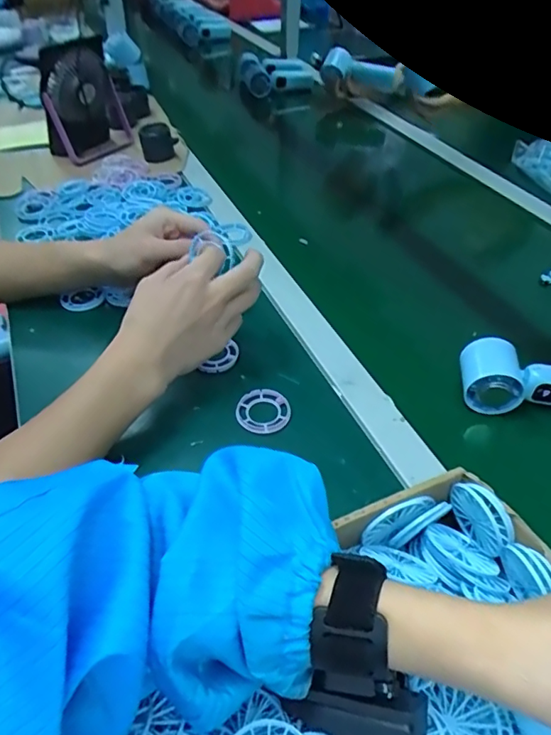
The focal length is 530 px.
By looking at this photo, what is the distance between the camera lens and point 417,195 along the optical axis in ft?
3.851

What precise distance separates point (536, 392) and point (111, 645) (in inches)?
17.52

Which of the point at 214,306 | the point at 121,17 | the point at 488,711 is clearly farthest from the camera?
the point at 121,17

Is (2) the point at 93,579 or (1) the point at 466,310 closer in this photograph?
(2) the point at 93,579

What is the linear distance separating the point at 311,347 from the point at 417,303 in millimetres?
750

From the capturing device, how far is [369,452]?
1.604ft

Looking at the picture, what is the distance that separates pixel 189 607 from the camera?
240 millimetres

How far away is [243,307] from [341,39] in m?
1.721

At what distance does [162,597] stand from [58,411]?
0.792 feet

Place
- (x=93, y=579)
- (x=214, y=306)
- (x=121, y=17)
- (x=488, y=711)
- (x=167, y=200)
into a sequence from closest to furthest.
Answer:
(x=93, y=579) < (x=488, y=711) < (x=214, y=306) < (x=167, y=200) < (x=121, y=17)

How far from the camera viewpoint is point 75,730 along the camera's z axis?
25.2 centimetres

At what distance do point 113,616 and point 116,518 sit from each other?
0.141 ft

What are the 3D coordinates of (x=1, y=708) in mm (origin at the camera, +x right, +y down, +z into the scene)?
(-104, 129, 201)

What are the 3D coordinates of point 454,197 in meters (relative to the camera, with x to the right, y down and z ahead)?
(0.415, -0.392, 1.228)

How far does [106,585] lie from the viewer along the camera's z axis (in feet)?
0.794

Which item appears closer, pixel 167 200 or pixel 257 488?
pixel 257 488

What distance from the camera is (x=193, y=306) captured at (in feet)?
1.588

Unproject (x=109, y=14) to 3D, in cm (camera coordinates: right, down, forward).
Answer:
(-38.9, -82.8, 124.6)

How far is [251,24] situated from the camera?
5.805 feet

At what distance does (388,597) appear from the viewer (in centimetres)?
24.6

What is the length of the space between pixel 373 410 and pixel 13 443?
0.324m

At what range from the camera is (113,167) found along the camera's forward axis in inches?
36.65

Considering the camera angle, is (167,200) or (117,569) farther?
(167,200)
